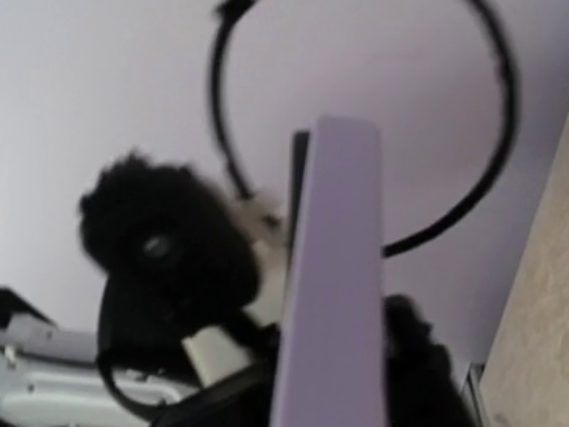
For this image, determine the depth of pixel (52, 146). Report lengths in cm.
I'd estimate 80.7 cm.
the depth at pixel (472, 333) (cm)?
Close to 81.5 cm.
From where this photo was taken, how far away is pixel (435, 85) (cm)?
Approximately 74.6 cm.
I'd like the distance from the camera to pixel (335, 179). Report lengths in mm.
Depth: 116 mm.
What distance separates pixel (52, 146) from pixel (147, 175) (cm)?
approx 63.0 cm
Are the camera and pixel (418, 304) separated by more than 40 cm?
Yes
